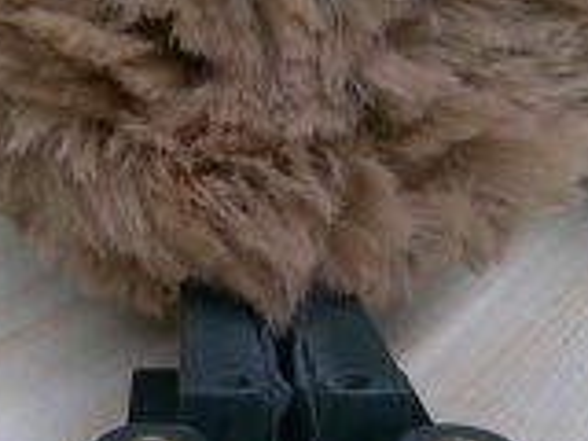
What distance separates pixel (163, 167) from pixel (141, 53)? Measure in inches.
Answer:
0.5in
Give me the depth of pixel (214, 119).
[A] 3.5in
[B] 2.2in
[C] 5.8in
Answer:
[A]
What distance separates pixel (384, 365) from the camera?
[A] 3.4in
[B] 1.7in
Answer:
[A]
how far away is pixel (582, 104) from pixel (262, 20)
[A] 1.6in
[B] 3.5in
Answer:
[A]
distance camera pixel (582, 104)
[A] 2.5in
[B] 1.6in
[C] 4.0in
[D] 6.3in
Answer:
[C]
